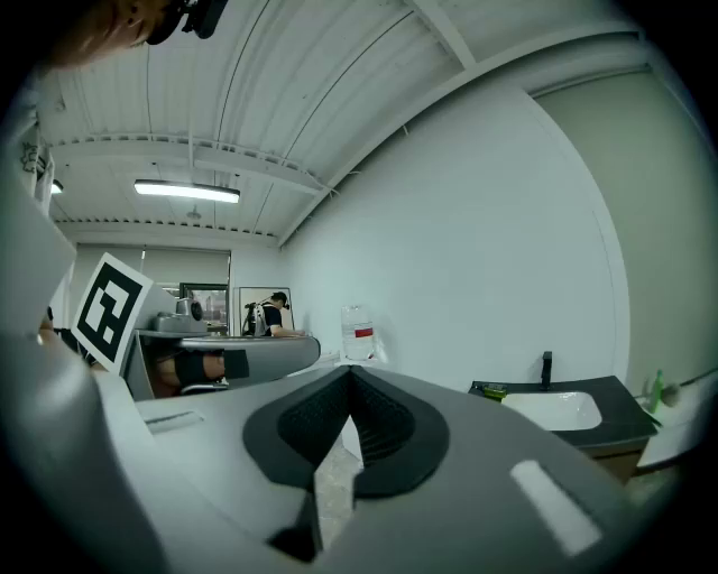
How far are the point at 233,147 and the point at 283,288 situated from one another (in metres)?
2.76

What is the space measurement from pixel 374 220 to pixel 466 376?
158.2 centimetres

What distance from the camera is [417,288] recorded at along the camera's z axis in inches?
51.00

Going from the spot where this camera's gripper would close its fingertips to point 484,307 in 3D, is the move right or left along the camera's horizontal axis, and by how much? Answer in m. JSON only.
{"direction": "right", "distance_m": 0.797}

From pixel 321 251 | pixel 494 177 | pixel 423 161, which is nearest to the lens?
pixel 494 177

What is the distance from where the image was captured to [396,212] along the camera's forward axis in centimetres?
146.4

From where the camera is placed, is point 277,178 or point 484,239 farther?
point 277,178

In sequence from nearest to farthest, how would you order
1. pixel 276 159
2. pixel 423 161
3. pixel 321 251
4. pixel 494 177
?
pixel 494 177
pixel 423 161
pixel 276 159
pixel 321 251

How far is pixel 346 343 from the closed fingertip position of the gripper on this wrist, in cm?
139.1

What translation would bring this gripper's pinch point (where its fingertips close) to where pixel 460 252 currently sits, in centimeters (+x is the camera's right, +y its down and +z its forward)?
(70.1, -27.1, 94.5)

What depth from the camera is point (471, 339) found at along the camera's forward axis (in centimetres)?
97.0

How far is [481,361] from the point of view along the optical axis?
904 mm

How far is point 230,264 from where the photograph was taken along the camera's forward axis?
306.9 cm

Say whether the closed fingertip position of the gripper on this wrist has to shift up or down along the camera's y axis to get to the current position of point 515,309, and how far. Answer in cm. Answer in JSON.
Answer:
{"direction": "down", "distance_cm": 9.7}

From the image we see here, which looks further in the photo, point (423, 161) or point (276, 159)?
point (276, 159)

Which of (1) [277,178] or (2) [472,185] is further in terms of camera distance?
(1) [277,178]

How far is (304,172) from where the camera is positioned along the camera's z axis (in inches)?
78.58

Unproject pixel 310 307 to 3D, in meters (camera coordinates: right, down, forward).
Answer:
(-0.785, 0.373, 2.651)

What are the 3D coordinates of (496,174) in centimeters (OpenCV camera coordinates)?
(92.4, -74.3, 83.4)

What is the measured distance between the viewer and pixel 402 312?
54.99 inches

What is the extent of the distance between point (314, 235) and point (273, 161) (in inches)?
48.62

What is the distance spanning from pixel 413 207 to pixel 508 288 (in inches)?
37.52

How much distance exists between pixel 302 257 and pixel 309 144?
72.29 inches

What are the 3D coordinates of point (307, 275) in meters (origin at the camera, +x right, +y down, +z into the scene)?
(-0.849, -0.155, 2.747)

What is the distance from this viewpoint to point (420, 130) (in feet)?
4.08

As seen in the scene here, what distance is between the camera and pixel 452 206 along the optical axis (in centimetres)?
108.7

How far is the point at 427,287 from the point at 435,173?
3.084ft
